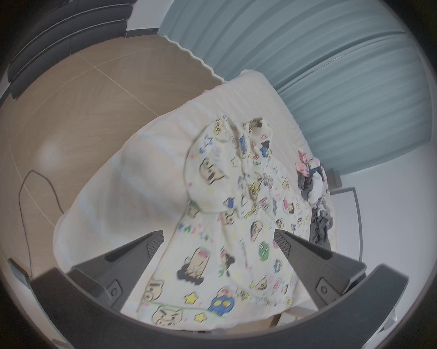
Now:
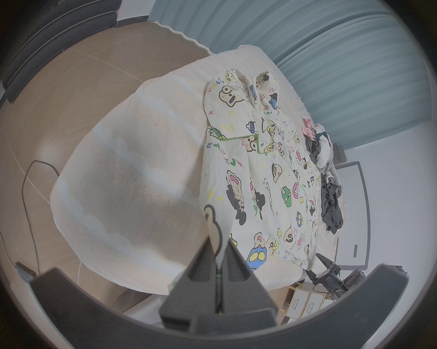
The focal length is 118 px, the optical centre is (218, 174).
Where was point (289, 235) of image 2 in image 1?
[263, 284]
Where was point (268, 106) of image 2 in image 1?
[258, 154]
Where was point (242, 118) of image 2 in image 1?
[220, 196]
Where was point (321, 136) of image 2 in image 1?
[315, 173]
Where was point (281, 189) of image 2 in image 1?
[259, 245]
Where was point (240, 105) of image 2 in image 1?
[218, 183]
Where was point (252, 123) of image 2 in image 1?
[230, 199]
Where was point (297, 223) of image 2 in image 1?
[275, 270]
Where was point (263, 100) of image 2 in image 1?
[254, 148]
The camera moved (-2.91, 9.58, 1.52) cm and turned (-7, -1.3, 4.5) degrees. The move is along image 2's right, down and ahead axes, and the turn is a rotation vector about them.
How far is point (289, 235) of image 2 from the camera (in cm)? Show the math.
Same point in image 1: (263, 284)
Lens distortion: too large to triangulate
Depth ≈ 23.3 cm
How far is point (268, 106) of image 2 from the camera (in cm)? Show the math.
Same point in image 1: (258, 154)
Lens distortion: too large to triangulate
Depth ≈ 29.0 cm
